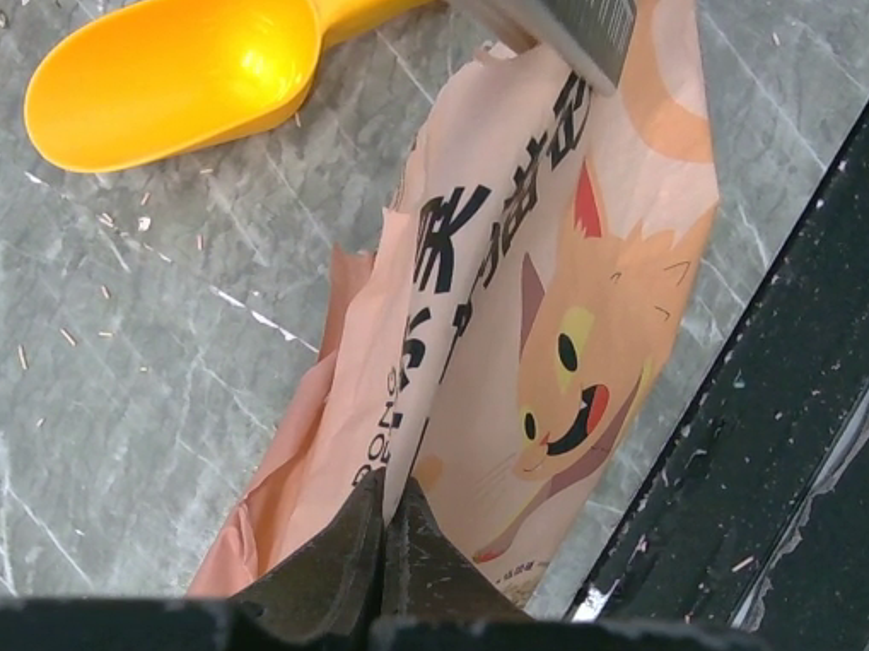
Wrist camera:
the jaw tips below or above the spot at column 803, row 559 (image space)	above
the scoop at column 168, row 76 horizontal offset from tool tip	left: 4.0 inches
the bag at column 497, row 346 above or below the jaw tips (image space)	above
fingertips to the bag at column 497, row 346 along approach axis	1.4 inches
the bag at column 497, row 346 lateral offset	right: 1.0 inches
